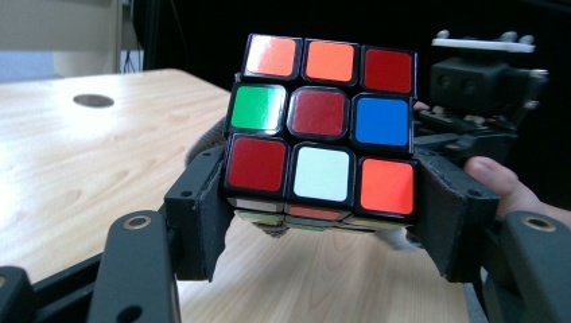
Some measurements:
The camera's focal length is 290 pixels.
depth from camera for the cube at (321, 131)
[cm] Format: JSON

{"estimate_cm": 9.1}

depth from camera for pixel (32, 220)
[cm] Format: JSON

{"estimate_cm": 22.1}

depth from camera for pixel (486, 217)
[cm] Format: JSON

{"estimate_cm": 6.5}

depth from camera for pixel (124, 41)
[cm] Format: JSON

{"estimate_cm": 166.5}

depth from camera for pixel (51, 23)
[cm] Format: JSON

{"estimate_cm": 134.4}

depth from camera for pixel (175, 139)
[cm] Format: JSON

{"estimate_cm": 38.5}

